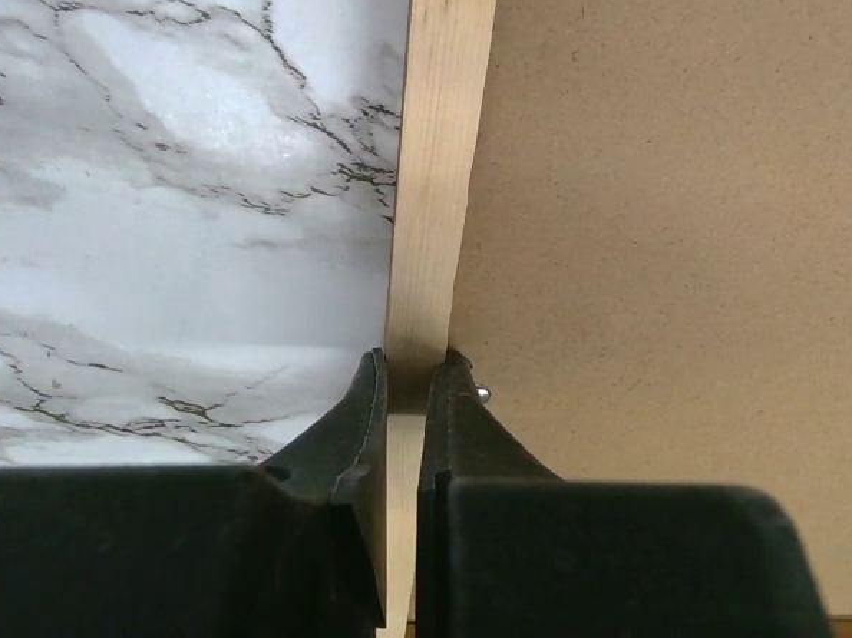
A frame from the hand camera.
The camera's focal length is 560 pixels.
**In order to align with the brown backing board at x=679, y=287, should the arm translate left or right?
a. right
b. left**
a.

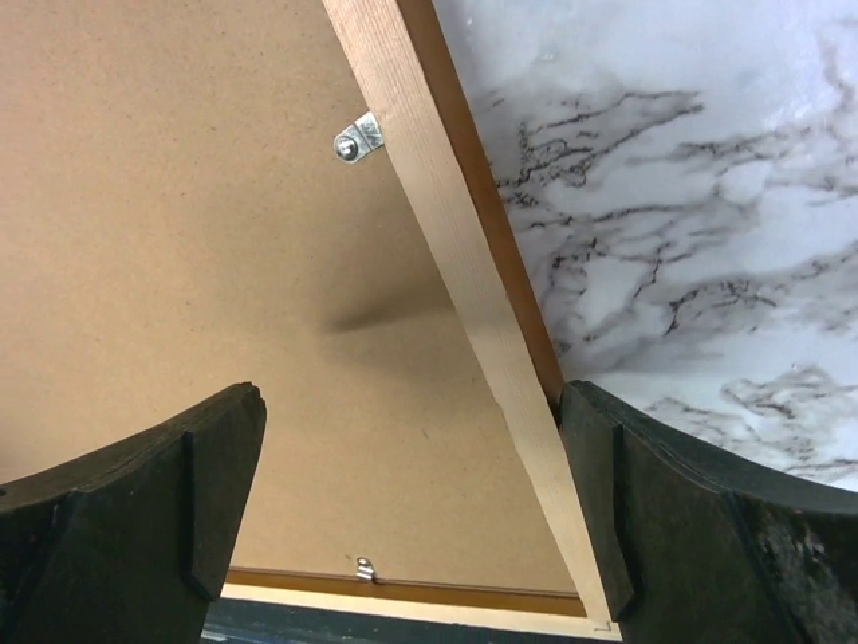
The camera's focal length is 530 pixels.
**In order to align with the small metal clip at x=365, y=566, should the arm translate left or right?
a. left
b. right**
a.

